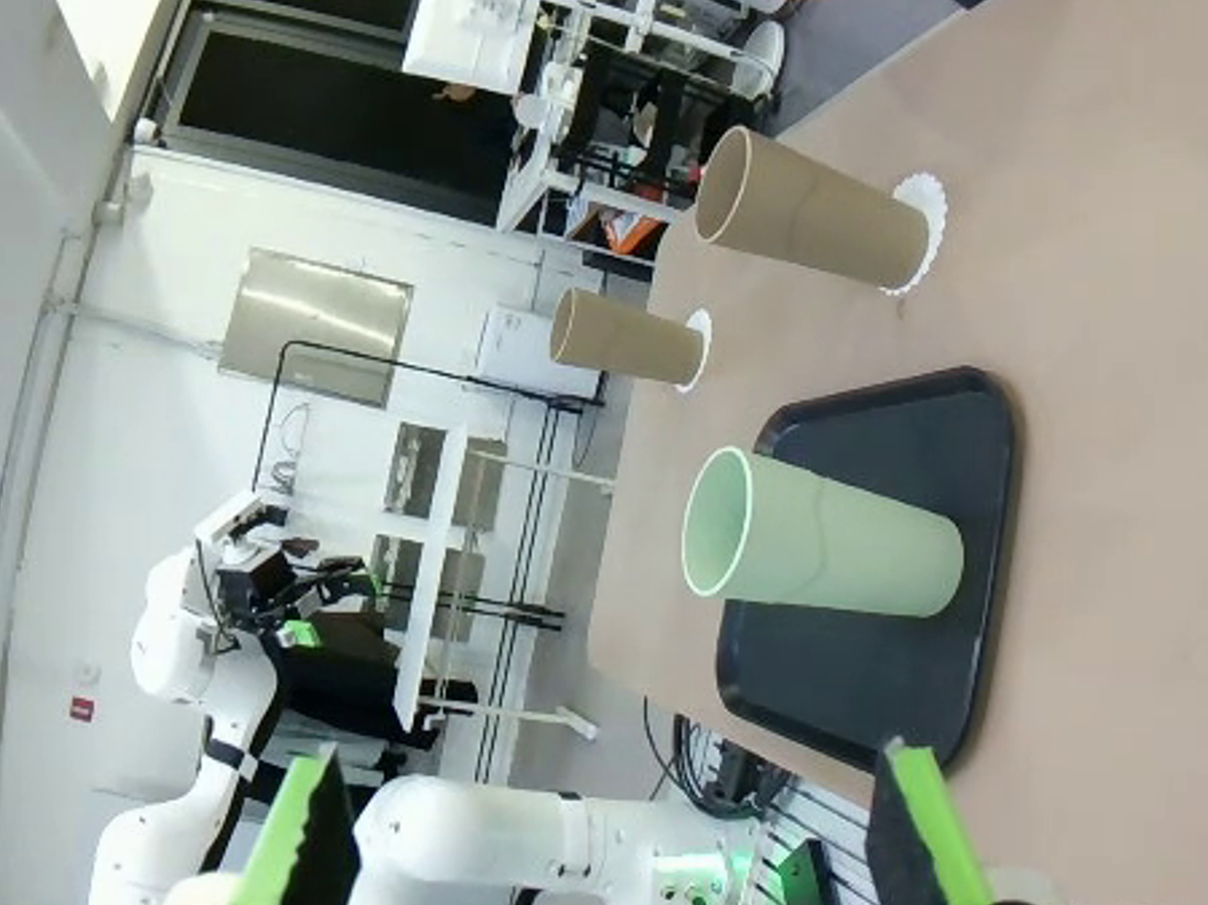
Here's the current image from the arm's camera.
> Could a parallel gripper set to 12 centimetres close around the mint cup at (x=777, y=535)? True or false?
True
